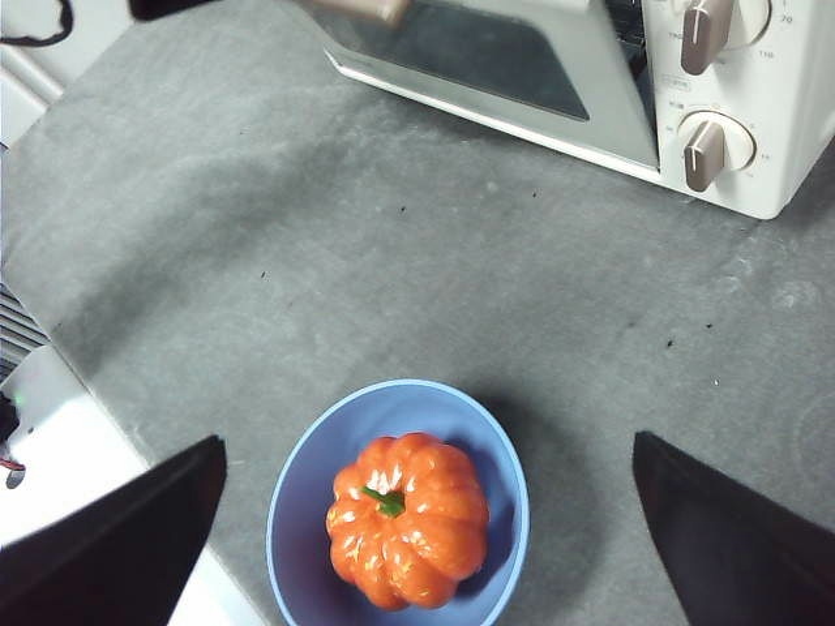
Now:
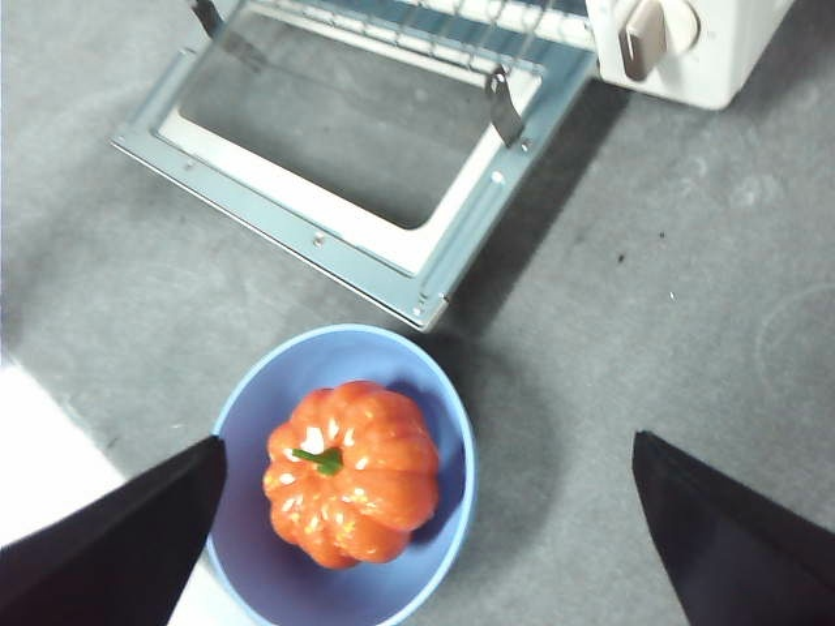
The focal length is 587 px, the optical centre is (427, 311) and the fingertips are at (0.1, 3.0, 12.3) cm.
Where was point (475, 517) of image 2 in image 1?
[520, 576]
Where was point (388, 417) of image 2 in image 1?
[447, 468]
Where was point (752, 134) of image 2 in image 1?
[794, 244]
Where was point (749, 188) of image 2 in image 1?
[790, 292]
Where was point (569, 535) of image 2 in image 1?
[608, 602]
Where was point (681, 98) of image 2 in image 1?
[734, 208]
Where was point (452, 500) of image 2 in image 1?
[499, 557]
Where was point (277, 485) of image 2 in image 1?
[340, 522]
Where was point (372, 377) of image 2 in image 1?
[433, 431]
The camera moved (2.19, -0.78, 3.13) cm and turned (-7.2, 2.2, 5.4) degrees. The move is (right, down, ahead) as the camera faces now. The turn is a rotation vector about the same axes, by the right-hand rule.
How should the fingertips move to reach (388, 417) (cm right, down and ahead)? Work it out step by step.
In image 1: (447, 468)
Lens distortion: small
Corrected for the turn = (447, 468) rotated by (7.2, -2.2, -5.4) degrees = (435, 390)
Shift in x = 435 - 388 = 47 px
Pixels from centre = 435 - 427 = 8 px
Depth = (focal length * move right - pixels from centre * move ahead) / shift = (587 * 2.19 - 8 * 3.13) / 47 = (1285.53 - 25.04) / 47 = 1260.49 / 47 = 26.8 cm
Right of the camera = (x - centre x) * depth / focal length = (388 - 427) * 26.8 / 587 = -1.8 cm
Down from the camera = (y - centre y) * depth / focal length = (417 - 311) * 26.8 / 587 = 4.8 cm
From the fingertips = (right, down, depth) - fingertips = (-1.8, 4.8, 26.8) - (0.1, 3.0, 12.3) = (-1.9, 1.8, 14.5) cm
Between the fingers? no
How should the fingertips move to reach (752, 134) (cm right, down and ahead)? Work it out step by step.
In image 1: (794, 244)
Lens distortion: small
Corrected for the turn = (794, 244) rotated by (7.2, -2.2, -5.4) degrees = (761, 137)
Shift in x = 761 - 752 = 9 px, too small to triangulate
Depth by eye ~ 28.9 cm
Right of the camera ~ 15.8 cm
Down from the camera ~ -8.6 cm
From the fingertips = (right, down, depth) - fingertips = (15.8, -8.6, 28.9) - (0.1, 3.0, 12.3) = (15.7, -11.6, 16.6) cm
Between the fingers? no
